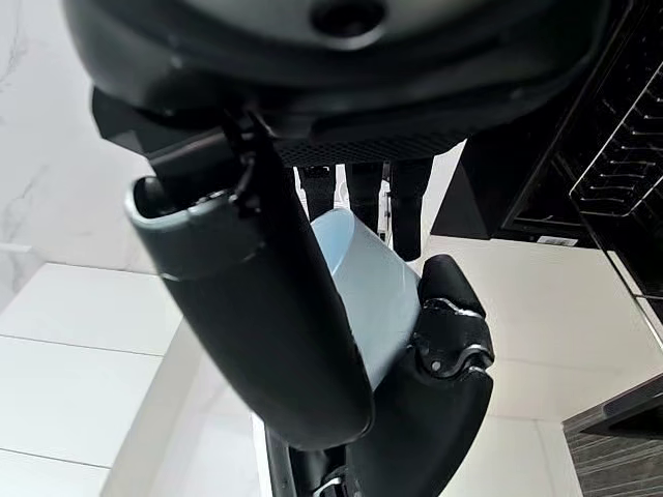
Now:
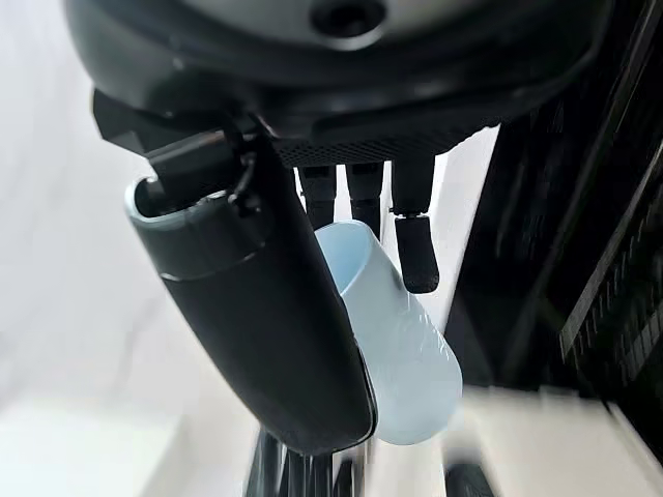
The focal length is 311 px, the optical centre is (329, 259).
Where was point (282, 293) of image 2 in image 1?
on the gripper
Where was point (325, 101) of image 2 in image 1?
on the gripper
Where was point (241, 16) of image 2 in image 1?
on the gripper
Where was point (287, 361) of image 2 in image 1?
on the gripper
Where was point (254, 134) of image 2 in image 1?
on the gripper
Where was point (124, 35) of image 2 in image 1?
on the gripper
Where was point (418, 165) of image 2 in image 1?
on the gripper
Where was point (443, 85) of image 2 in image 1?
on the gripper
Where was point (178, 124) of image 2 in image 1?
on the gripper
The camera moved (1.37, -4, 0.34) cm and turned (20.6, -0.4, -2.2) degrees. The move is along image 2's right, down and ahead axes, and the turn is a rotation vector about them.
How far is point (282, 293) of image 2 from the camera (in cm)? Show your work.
Match in image 1: it moves with the camera, so can't triangulate
Depth ≈ 6.3 cm
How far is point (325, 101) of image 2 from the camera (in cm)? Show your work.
Match in image 1: it moves with the camera, so can't triangulate
Depth ≈ 4.9 cm
